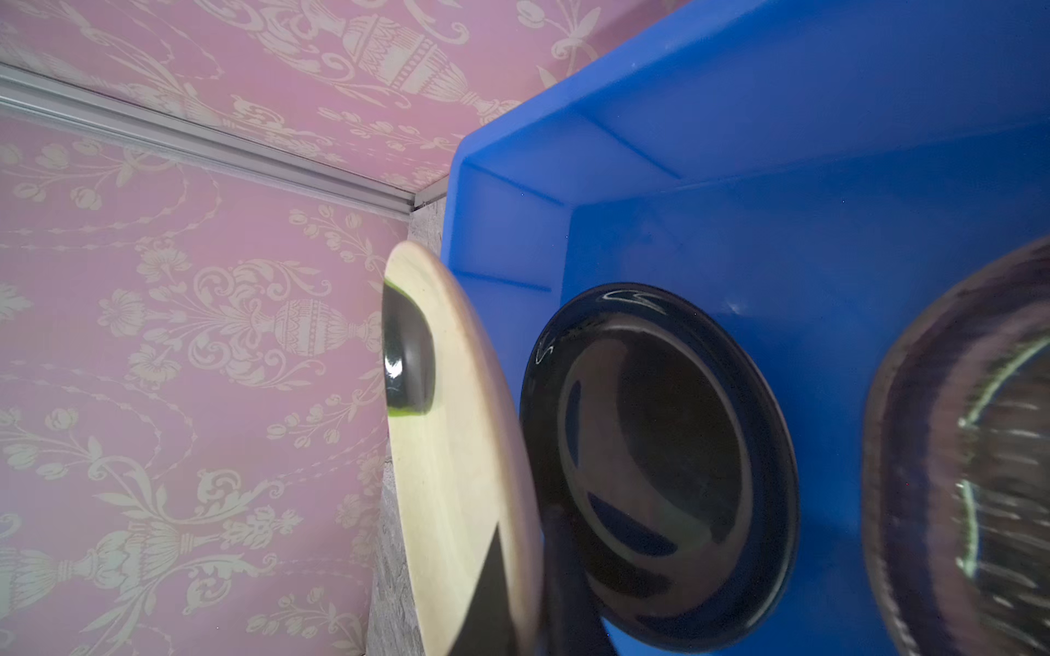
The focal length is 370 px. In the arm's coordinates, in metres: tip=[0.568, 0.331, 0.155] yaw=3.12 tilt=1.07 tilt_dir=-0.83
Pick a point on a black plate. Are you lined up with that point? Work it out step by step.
Black plate: pixel (701, 458)
Where the gripper would land if lowered vertically: (715, 486)
Gap right in the picture ≈ -0.005 m
Gap up in the picture ≈ 0.010 m
Picture right, in the arm's axes = (cos(yaw), sin(yaw)) = (cos(3.12), sin(3.12)) = (-1.000, 0.022)
Picture up, in the arm's axes = (-sin(yaw), cos(yaw)) = (-0.022, -1.000)
Move = gap right · picture right + gap up · picture up = -0.005 · (-1.000, 0.022) + 0.010 · (-0.022, -1.000) = (0.005, -0.010) m
Goal = tip + move = (0.568, 0.331) + (0.005, -0.010) = (0.573, 0.321) m
Length of the move = √(0.005² + (-0.010)²) = 0.011 m
Lined up (within 0.02 m)? 0.011 < 0.02, so yes
